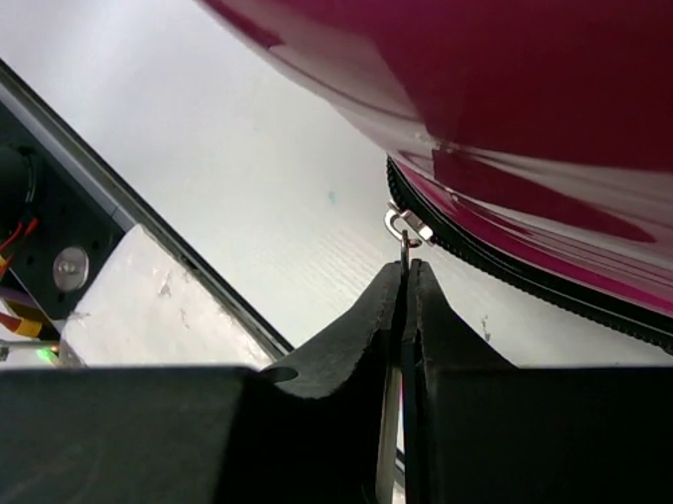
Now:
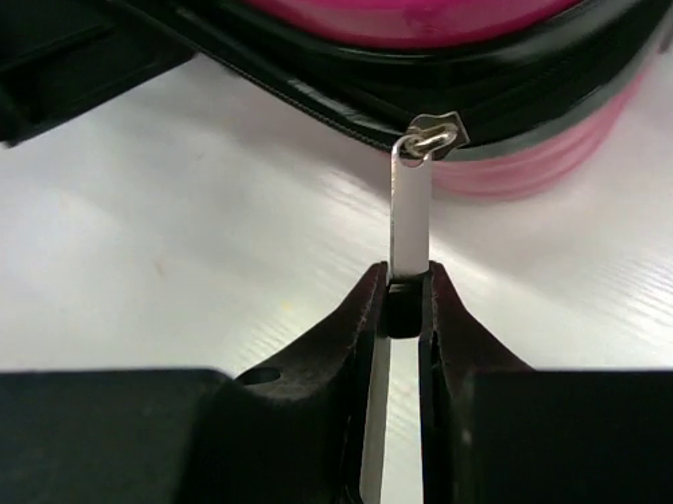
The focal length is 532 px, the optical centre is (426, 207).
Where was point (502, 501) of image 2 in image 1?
on the gripper
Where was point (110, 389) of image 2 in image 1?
on the gripper
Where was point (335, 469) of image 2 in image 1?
on the gripper
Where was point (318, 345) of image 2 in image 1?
on the gripper
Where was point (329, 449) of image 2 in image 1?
on the gripper
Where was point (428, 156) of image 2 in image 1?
moved
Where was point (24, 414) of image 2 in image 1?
on the gripper
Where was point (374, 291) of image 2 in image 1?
on the gripper
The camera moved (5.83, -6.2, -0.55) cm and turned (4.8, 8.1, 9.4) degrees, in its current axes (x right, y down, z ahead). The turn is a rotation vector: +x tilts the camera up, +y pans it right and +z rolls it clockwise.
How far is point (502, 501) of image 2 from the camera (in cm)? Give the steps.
Same point in image 1: it moves with the camera, so can't triangulate
Depth ~ 3.0 cm
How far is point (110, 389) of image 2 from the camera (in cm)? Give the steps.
Same point in image 1: it moves with the camera, so can't triangulate
Depth ~ 3.4 cm
